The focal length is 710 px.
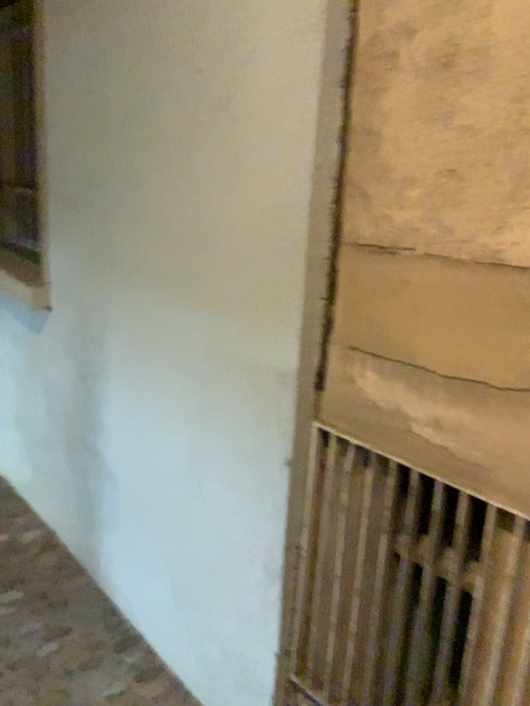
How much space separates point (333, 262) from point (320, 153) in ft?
0.68

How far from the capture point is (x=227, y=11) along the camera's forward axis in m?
1.54

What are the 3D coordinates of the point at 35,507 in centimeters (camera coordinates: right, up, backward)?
(-103, -69, -320)

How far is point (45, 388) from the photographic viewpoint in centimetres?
305

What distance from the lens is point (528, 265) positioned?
1.06 metres

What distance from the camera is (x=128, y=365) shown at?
2224mm

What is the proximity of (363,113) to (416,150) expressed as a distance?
0.14 meters

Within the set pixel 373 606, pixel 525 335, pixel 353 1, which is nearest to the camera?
pixel 525 335

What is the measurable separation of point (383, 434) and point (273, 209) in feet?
1.67

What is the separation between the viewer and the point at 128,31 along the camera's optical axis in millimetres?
2016

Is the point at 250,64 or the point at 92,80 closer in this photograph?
the point at 250,64

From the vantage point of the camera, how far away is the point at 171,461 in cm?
201

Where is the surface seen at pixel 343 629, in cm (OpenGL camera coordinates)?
(16, -58, -148)

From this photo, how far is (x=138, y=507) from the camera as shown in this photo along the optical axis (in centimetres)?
225

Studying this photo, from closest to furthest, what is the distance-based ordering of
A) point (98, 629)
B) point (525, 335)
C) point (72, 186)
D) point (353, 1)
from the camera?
point (525, 335) < point (353, 1) < point (98, 629) < point (72, 186)

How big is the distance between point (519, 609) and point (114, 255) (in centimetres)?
159

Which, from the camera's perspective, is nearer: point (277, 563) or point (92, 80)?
point (277, 563)

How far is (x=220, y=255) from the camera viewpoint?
1661 mm

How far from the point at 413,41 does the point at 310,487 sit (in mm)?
865

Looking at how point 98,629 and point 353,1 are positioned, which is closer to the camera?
point 353,1

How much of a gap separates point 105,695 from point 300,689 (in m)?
0.66

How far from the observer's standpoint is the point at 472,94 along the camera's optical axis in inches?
43.5

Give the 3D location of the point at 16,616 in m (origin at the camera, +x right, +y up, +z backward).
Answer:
(-0.83, -0.88, -2.37)
